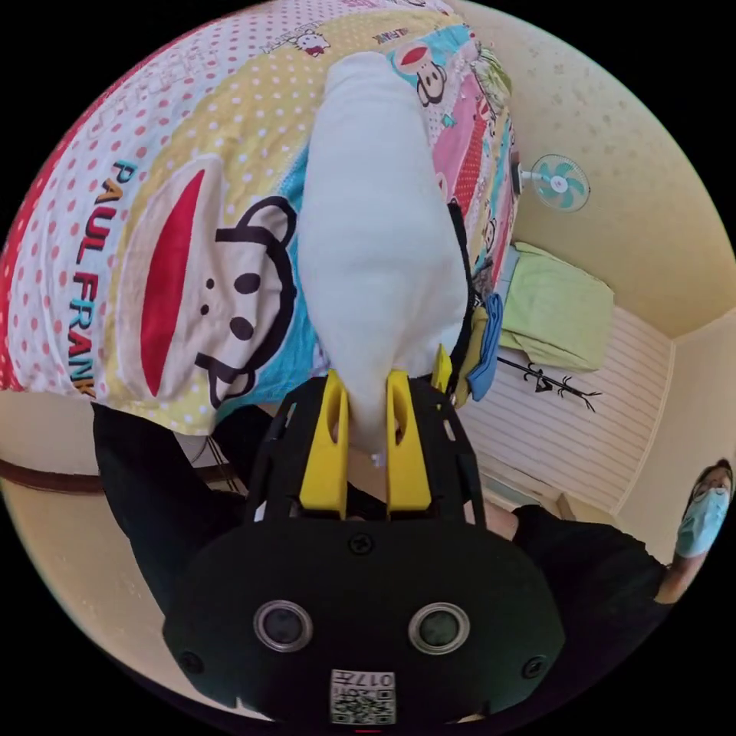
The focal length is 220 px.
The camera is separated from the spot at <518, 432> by 2.013 m.
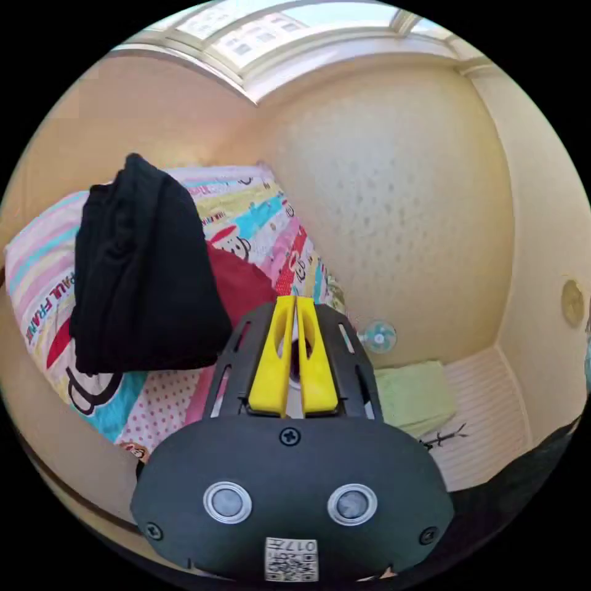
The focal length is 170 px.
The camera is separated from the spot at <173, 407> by 0.272 m.
